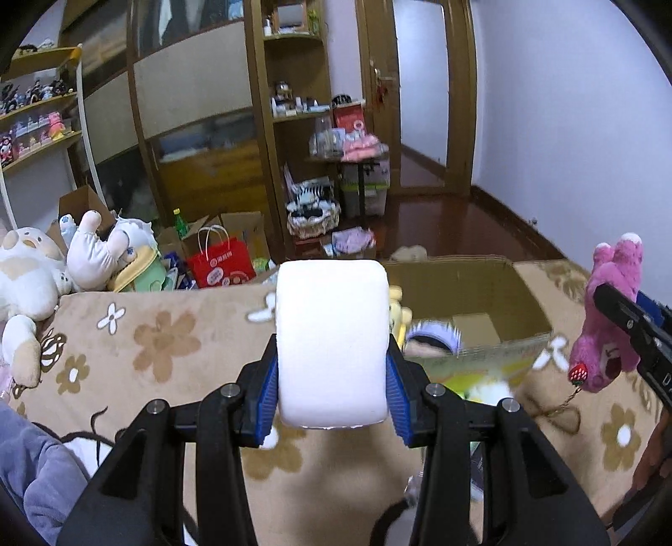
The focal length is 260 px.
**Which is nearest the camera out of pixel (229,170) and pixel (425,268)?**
pixel (425,268)

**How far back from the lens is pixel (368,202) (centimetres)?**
roughly 154.8 cm

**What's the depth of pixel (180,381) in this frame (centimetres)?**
roughly 31.2 cm

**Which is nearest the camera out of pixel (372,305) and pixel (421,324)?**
pixel (372,305)

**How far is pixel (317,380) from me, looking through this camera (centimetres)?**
roughly 9.5 cm

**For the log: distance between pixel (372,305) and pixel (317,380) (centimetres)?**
roughly 3.8 cm

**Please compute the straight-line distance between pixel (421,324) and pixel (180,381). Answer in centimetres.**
roughly 35.3 cm

